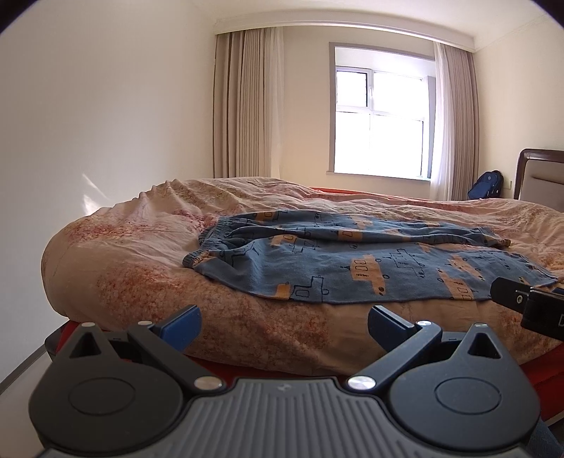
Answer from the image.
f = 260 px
> How much farther than the spot at pixel 207,94 is the spot at pixel 428,172 from the camera? Report lengths in m. Tell me briefly.
About 0.6 meters.
> Say which is more distant from the camera: the spot at pixel 270,47 or the spot at pixel 129,354. Tell me briefly.
The spot at pixel 270,47 is farther.
> The spot at pixel 226,89 is how far from the camera? Report lengths in m. Tell me briefly.
It's 2.6 meters away.
> Quick one: depth of the spot at pixel 316,83? Report lengths in m. Tell me briefly.
About 2.6 meters from the camera.
